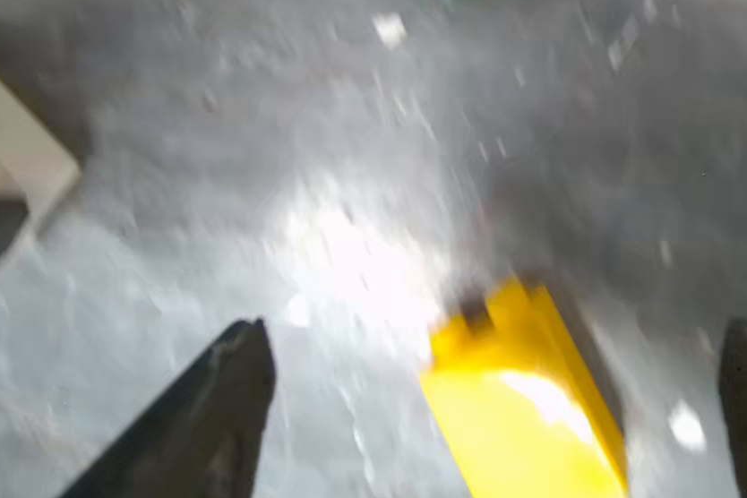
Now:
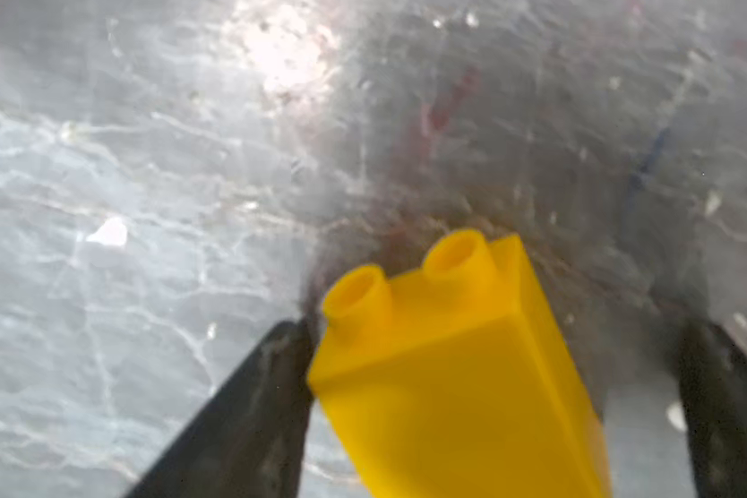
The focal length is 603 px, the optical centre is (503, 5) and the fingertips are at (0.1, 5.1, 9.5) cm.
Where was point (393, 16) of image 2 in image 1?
[459, 152]
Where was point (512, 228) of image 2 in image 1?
[540, 279]
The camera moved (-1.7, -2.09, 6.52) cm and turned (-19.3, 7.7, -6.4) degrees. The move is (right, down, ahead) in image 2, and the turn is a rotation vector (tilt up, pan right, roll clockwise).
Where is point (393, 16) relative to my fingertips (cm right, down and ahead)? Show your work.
Match in image 1: (459, 152)
Lens distortion: small, but non-square pixels can throw off triangulation
Depth by eye ≈ 8.5 cm
Right of the camera = (x − centre x) × depth / focal length = (393 − 503) × 8.5 / 603 = -1.6 cm
Down from the camera = (y − centre y) × depth / focal length = (16 − 5) × 8.5 / 603 = 0.2 cm
Offset = (right, down, depth) − fingertips = (-1.6, 0.2, 8.5) − (0.1, 5.1, 9.5) = (-1.7, -4.9, -1.0) cm
Would the fingertips close on that exact spot? no
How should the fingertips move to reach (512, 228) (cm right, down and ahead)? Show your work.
Match in image 1: (540, 279)
Lens distortion: small
Without the rotation = (540, 279) rotated by (19.3, -7.7, 6.4) degrees = (441, 58)
Disparity in y = 58 − 228 = -170 px
Pixels from centre = 58 − 5 = 53 px
Depth = (focal length × move down − pixels from centre × move ahead) / disparity = (603 × (-2.09) − 53 × 6.52) / (-170) = (-1260.27 − 345.56) / (-170) = -1605.83 / (-170) = 9.4 cm
Right of the camera ≈ 0.2 cm
Down from the camera ≈ 3.3 cm
Offset = (right, down, depth) − fingertips = (0.2, 3.3, 9.4) − (0.1, 5.1, 9.5) = (0.1, -1.8, -0.1) cm
Would the fingertips close on that exact spot? maybe
